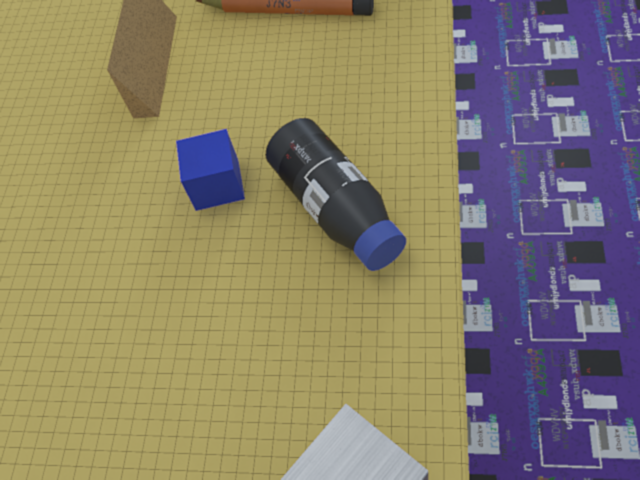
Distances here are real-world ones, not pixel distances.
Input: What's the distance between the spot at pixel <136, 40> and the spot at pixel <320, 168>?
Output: 19.8 cm
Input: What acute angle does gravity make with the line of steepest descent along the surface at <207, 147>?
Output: 90°
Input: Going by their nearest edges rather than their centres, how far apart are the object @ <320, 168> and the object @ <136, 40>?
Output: 11.1 cm
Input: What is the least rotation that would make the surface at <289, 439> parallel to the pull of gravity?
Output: 90°
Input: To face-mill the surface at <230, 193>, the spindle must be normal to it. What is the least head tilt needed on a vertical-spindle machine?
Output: 90°
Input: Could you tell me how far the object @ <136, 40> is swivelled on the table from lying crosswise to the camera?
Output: 89°
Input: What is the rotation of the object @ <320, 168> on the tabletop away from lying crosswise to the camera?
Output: 57°
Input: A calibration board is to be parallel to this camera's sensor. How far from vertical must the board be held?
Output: 58°
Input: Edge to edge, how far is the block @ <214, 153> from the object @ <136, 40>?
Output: 6.2 cm
